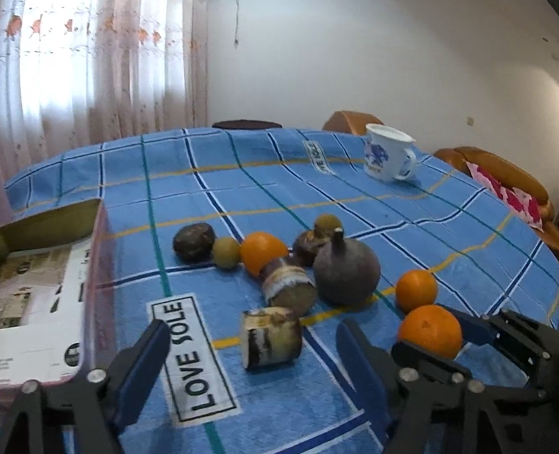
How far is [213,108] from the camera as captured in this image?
93.35 inches

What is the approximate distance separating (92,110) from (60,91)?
0.26 meters

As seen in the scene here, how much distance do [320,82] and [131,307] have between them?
101.95 inches

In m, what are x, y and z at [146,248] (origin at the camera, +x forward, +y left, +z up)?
(0.218, 0.123, -0.018)

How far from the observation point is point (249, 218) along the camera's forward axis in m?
0.28

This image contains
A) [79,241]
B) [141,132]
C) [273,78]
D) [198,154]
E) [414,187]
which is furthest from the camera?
[273,78]

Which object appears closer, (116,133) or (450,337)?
(450,337)

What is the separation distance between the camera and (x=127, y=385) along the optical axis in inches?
2.27

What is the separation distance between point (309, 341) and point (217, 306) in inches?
2.68

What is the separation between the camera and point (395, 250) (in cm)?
25.6

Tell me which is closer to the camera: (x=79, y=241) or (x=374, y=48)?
(x=79, y=241)

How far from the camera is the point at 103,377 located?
56 millimetres

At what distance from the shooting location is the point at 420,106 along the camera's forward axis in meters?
2.21

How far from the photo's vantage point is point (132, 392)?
0.06 m

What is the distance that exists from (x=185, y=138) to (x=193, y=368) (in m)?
0.39

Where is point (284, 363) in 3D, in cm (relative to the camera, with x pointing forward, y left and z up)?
(13.6, -0.4, -7.9)

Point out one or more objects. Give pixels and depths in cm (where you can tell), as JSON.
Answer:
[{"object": "brown leather sofa", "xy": [505, 176]}, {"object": "blue plaid cloth", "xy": [302, 194], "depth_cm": 35.7}, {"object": "dark round stool", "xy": [247, 124]}, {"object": "pink cushion", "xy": [514, 196]}]

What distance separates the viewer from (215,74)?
2.20 metres
